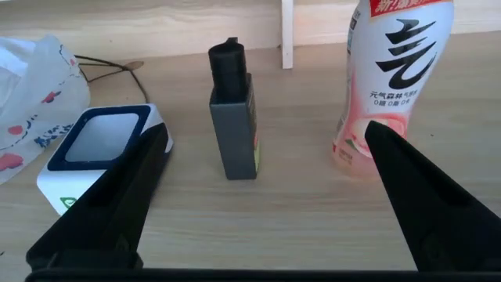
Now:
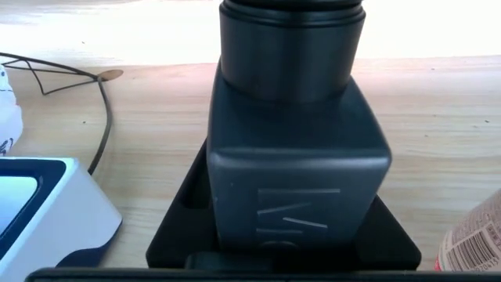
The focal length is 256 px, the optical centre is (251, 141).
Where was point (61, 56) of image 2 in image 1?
[93, 52]
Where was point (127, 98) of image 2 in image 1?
[153, 80]
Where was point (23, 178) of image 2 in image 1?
[130, 114]
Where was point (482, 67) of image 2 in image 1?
hidden
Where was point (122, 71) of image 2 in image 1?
[142, 62]
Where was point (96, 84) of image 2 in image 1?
[128, 72]
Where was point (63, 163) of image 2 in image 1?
[148, 106]
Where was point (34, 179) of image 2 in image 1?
[136, 114]
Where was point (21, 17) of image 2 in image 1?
[63, 25]
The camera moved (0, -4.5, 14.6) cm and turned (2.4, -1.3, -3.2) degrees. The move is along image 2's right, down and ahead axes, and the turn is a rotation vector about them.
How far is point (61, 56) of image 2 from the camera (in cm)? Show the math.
Match in image 1: (93, 52)
Lens distortion: small
Without the rotation = (93, 52) rotated by (-2.4, 1.3, 3.2) degrees = (108, 57)
Parallax in x = 108 − 61 = 47 px
Pixels from centre = 108 − 251 = -143 px
Depth = (focal length × move right − pixels from centre × move ahead) ÷ parallax = (256 × 0 − (-143) × 14.6) ÷ 47 = (0 − (-2087.8)) ÷ 47 = 2087.8 ÷ 47 = 44.4 cm
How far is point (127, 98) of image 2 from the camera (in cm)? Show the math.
Match in image 1: (153, 80)
Lens distortion: small
Without the rotation = (153, 80) rotated by (-2.4, 1.3, 3.2) degrees = (164, 87)
Parallax in x = 164 − 127 = 37 px
Pixels from centre = 164 − 251 = -87 px
Depth = (focal length × move right − pixels from centre × move ahead) ÷ parallax = (256 × 0 − (-87) × 14.6) ÷ 37 = (0 − (-1270.2)) ÷ 37 = 1270.2 ÷ 37 = 34.3 cm
